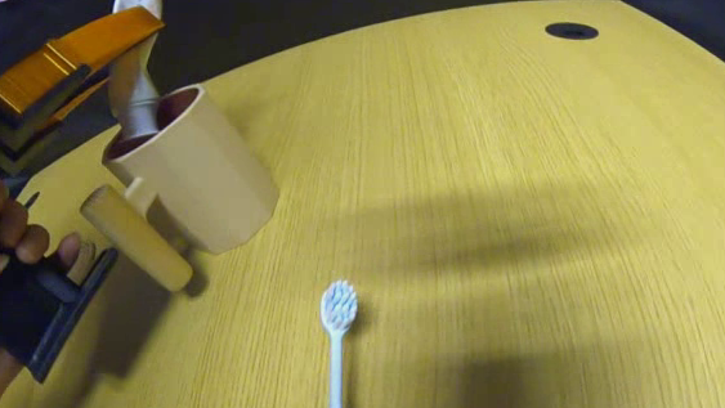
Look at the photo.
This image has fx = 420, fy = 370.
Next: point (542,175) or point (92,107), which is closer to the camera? point (542,175)
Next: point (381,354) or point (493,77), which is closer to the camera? point (381,354)
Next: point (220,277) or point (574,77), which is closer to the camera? point (220,277)
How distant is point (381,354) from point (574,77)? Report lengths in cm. 28.2
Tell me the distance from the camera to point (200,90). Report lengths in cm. 23.9
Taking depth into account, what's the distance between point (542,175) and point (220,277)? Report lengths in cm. 21.0
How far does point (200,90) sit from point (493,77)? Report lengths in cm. 22.5
